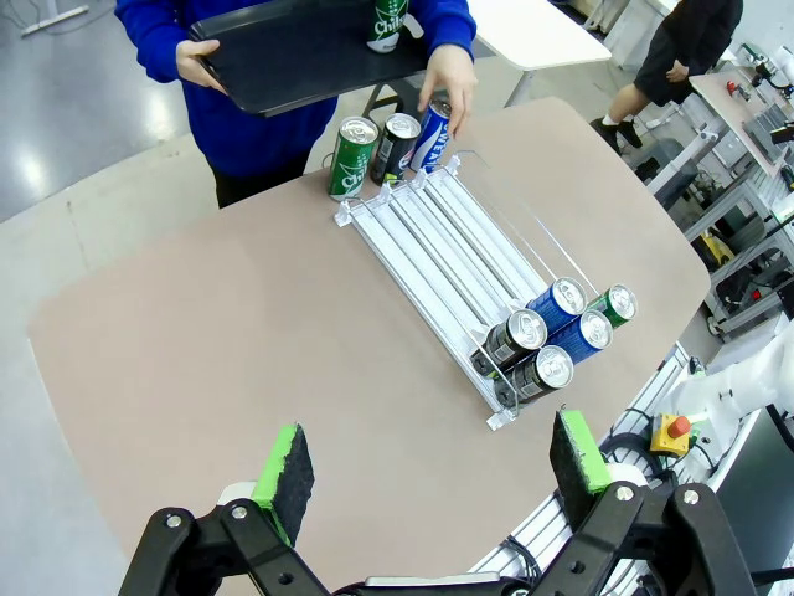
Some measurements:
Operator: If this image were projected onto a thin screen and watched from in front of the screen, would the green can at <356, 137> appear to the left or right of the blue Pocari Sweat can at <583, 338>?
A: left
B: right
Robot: A: left
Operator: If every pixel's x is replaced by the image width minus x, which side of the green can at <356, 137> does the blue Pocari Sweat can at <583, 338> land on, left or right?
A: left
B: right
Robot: A: left
